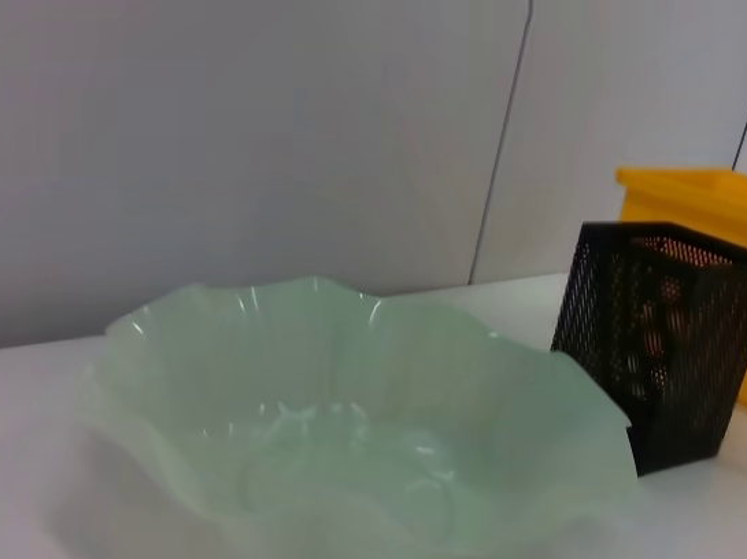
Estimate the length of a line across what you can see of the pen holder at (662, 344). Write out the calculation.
Actual size ≈ 9.8 cm
Edge pixels: (558, 316), (743, 378)
Apparent size = √((743 − 558)² + (378 − 316)²) = 195 px
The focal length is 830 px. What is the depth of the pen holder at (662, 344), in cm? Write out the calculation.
Depth = focal length × actual size / apparent size = 830 × 9.8 / 195 = 41.7 cm
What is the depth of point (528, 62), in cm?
62.6
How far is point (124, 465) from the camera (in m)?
0.354
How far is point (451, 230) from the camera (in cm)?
64.3
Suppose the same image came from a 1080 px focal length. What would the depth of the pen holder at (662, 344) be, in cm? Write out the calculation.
Depth = focal length × actual size / apparent size = 1080 × 9.8 / 195 = 54.3 cm
